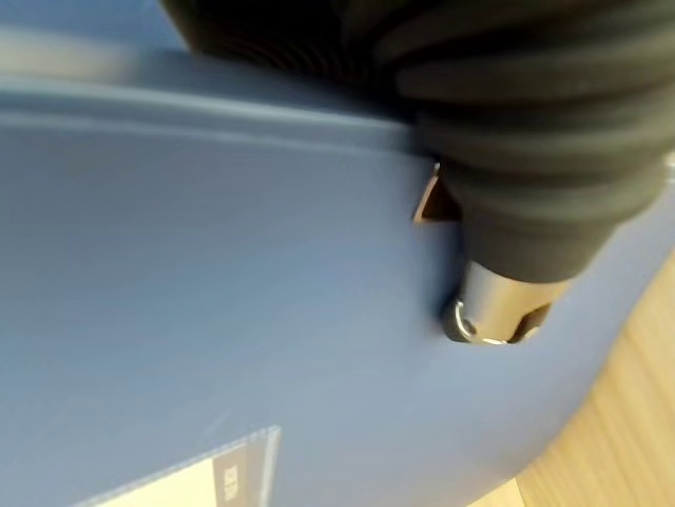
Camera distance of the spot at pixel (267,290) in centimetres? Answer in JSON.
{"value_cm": 7.0}
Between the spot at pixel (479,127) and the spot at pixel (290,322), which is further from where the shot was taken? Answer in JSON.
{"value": "spot at pixel (290,322)"}
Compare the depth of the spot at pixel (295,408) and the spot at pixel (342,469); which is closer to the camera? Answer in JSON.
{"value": "spot at pixel (295,408)"}
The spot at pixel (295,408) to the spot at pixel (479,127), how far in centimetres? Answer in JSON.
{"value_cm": 8.5}
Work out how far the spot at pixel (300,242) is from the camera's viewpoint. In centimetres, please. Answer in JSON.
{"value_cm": 6.6}
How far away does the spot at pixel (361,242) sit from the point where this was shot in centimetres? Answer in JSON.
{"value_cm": 7.2}
